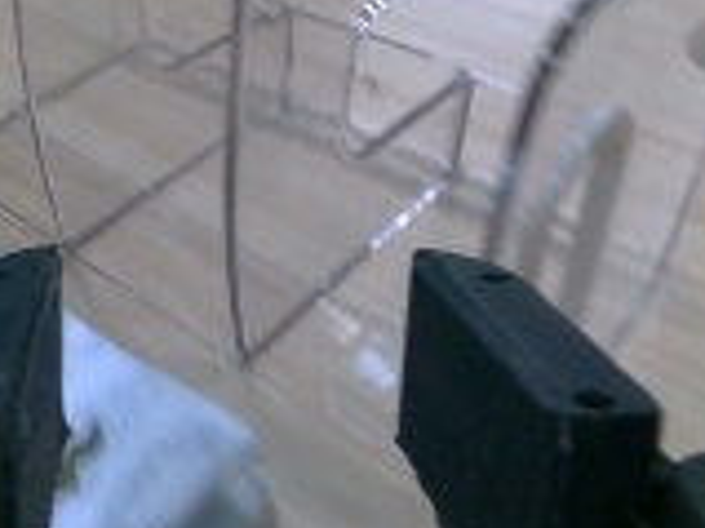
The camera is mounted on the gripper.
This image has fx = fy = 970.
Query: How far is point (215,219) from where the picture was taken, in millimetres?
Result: 339mm
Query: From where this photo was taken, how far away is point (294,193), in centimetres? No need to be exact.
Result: 35cm
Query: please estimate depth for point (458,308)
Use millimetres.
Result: 92mm
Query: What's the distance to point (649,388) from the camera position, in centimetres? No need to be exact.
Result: 30cm
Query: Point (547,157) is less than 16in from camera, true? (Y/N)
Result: Y
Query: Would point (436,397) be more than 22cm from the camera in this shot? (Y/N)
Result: N
